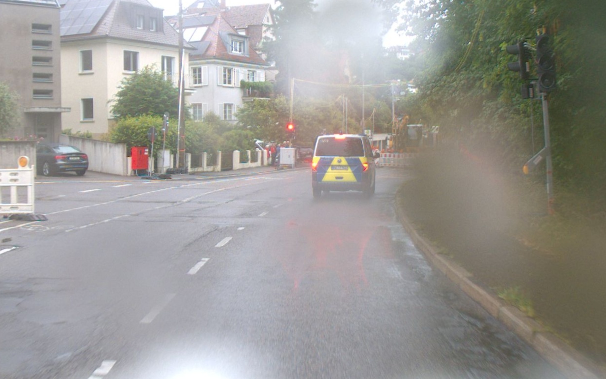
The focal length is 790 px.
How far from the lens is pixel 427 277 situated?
31.7ft

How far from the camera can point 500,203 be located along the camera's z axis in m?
15.5

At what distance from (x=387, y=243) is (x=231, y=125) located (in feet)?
167

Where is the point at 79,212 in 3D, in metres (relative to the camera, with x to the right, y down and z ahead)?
(-5.41, 0.52, 19.04)

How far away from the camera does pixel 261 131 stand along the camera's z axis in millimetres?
63416

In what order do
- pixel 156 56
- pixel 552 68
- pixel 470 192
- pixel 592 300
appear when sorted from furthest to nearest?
pixel 156 56, pixel 470 192, pixel 552 68, pixel 592 300

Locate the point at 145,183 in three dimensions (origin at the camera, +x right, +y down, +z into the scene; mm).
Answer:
(-6293, -224, 31403)

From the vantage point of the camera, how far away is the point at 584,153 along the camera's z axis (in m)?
16.4

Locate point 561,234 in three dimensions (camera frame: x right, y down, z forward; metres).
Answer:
(3.62, 0.59, 11.30)

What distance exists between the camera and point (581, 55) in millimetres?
12885

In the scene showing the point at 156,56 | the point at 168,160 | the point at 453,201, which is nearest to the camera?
the point at 453,201

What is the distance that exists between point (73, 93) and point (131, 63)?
4278mm

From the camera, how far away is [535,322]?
650cm

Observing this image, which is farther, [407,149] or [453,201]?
[407,149]

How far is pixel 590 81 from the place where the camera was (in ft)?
48.4

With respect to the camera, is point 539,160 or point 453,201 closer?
point 539,160

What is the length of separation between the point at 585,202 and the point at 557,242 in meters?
1.56

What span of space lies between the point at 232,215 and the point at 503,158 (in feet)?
26.7

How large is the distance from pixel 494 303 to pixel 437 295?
3.05 feet

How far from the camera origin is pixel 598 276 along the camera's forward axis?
29.6 ft

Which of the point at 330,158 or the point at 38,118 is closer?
the point at 330,158

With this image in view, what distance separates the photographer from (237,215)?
18.3 meters

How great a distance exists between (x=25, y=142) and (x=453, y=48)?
61.8 feet
